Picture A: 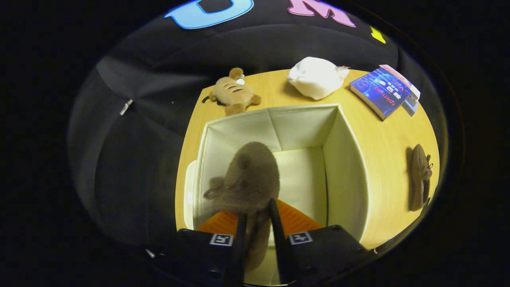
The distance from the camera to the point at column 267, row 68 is 19.6 in.
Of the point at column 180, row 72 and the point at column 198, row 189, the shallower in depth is the point at column 198, row 189.
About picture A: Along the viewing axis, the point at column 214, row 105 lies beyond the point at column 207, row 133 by 10.9 in.
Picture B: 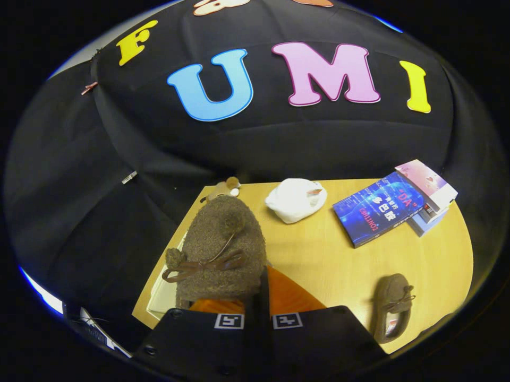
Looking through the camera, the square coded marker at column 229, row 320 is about 2.3 in away.
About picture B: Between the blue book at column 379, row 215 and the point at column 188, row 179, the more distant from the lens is the point at column 188, row 179.
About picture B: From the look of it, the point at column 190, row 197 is 40.1 in from the camera.
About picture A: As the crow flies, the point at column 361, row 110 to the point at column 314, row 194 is 12.4 in.
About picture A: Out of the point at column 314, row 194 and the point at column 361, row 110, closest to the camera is the point at column 314, row 194.
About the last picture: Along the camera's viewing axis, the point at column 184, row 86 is 21.1 in out.
